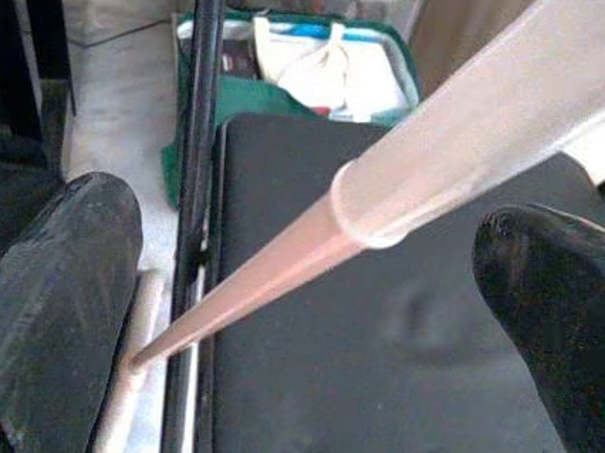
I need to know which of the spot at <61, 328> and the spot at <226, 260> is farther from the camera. The spot at <226, 260>
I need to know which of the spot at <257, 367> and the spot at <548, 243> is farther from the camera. The spot at <257, 367>
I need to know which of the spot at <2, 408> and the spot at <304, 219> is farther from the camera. The spot at <304, 219>
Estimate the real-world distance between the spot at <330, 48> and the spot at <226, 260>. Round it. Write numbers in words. Fifty-seven centimetres
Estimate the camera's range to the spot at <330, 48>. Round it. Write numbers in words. Ninety centimetres
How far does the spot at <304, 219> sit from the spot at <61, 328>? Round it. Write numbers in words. Ten centimetres
